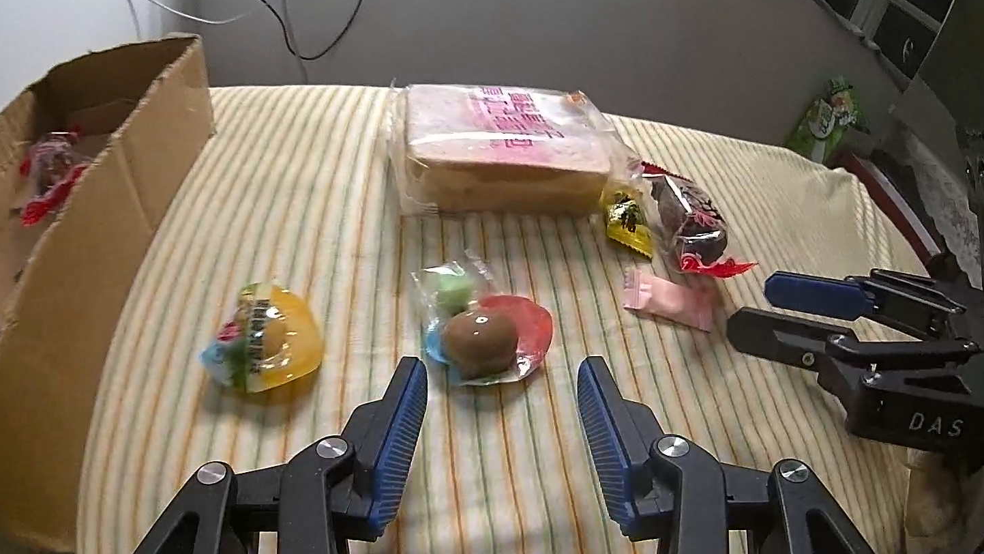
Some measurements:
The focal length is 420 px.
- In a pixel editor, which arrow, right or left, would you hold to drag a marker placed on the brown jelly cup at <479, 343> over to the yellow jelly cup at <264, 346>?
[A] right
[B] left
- B
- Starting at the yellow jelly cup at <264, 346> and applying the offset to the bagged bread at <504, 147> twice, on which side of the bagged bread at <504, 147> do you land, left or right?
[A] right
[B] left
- A
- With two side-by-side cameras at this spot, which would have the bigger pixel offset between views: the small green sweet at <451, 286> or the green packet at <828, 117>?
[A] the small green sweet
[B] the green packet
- A
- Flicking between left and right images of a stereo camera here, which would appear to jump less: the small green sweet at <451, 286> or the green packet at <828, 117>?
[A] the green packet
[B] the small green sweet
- A
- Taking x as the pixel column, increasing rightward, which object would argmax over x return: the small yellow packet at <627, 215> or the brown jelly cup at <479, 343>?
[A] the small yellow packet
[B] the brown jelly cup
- A
